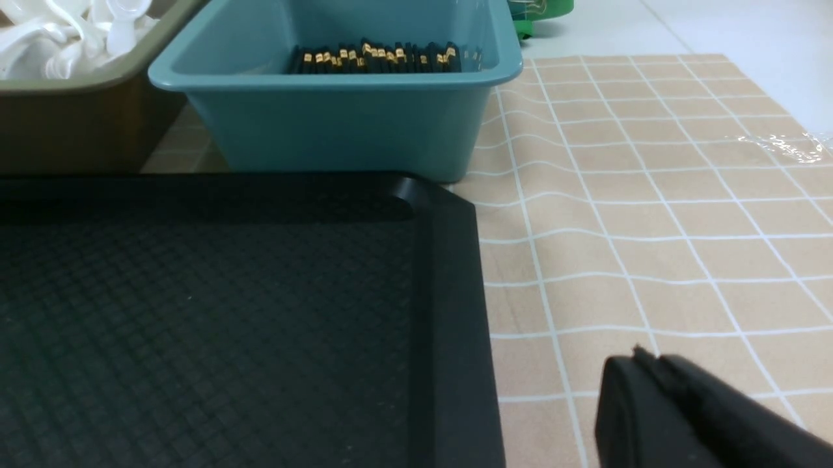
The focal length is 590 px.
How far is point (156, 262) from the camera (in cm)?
35.9
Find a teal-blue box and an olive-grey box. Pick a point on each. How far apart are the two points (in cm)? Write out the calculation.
Teal-blue box: at (338, 123), depth ≈ 37.9 cm
Olive-grey box: at (79, 123), depth ≈ 38.3 cm
Gap in the image plane ≈ 16.8 cm
Depth gap = 38.3 - 37.9 = 0.4 cm
Total distance = √(gap in the image plane² + depth gap²) = √(16.8² + 0.4²) = 16.8 cm
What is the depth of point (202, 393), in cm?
28.2
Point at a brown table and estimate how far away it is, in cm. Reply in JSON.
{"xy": [651, 228], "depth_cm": 38.0}
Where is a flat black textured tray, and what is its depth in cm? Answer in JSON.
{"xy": [196, 312], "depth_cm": 32.5}
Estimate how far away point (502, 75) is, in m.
0.345
